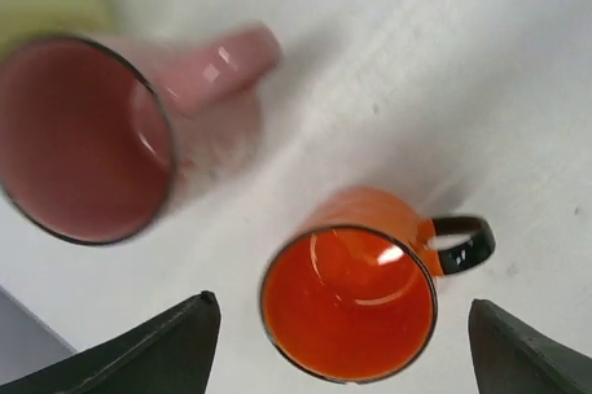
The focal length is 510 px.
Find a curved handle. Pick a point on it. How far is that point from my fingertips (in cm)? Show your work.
Where the fingertips would meet: at (340, 309), depth ≈ 14.9 cm
Curved handle: at (228, 64), depth ≈ 20.1 cm
Ahead = object depth − fingertip depth = 20.1 − 14.9 = 5.2 cm
Right of the fingertips ≈ -4.6 cm
Down from the fingertips ≈ -9.1 cm
Straight-line distance = √(ahead² + right² + down²) = √(5.2² + (-4.6)² + (-9.1)²) = 11.4 cm
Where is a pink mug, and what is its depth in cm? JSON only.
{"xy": [105, 128], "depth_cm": 27.0}
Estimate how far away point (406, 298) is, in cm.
31.6
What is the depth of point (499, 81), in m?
0.282
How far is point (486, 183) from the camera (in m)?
0.303
